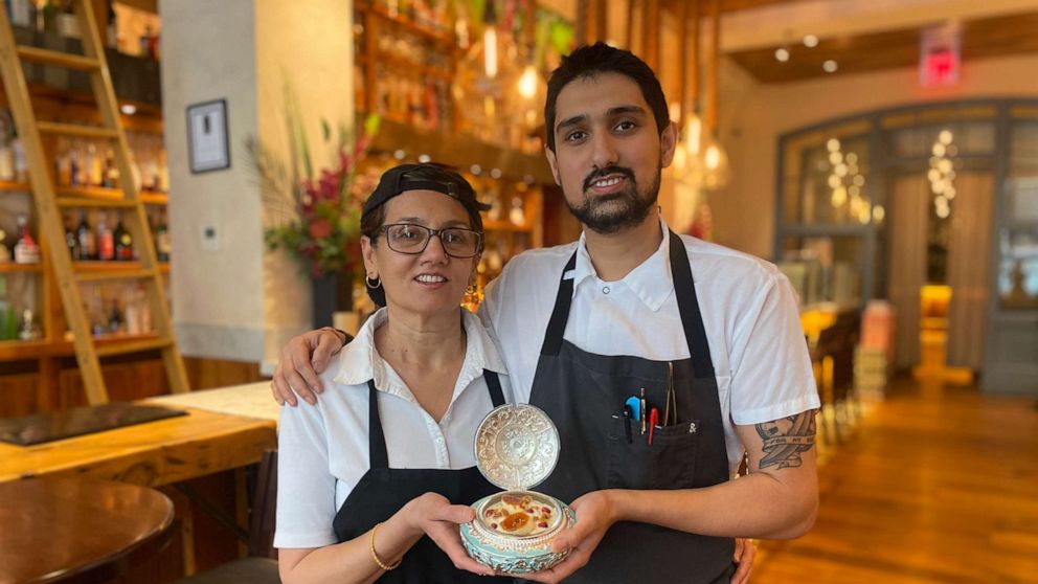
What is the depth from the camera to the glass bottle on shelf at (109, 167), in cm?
468.8
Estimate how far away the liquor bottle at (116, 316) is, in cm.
475.8
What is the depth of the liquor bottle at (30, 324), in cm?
432.0
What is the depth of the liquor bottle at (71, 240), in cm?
451.6
